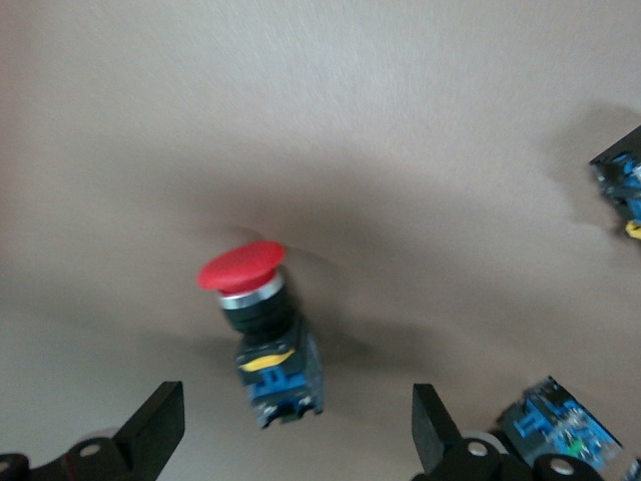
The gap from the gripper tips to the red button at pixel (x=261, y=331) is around 1.2 in.
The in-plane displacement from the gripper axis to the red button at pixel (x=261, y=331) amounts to 0.7 in to the left and 0.9 in up.
